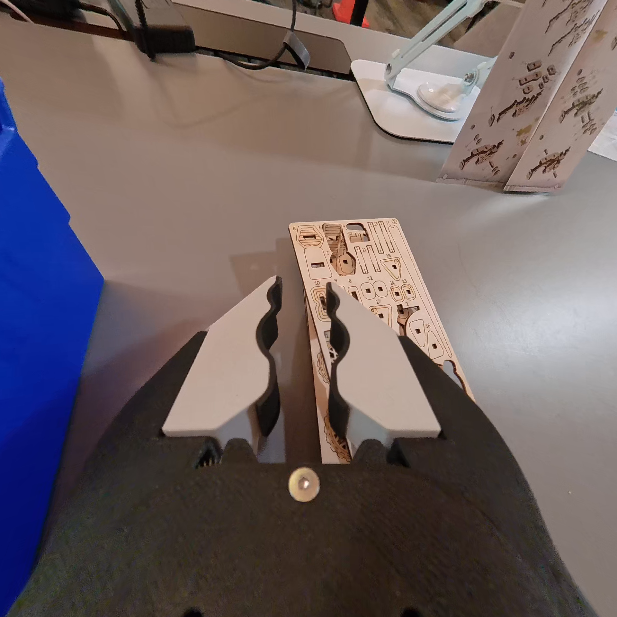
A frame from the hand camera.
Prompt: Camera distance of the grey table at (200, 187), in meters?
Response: It's roughly 0.213 meters from the lens.

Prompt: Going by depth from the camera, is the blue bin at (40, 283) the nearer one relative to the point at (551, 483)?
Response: Yes.

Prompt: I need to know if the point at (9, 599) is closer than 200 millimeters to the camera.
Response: Yes.

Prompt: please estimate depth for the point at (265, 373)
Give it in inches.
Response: Estimated at 3.1 inches.

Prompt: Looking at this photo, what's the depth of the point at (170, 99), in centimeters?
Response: Close to 25.1 centimeters.

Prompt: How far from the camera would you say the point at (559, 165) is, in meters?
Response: I'd say 0.299 meters.

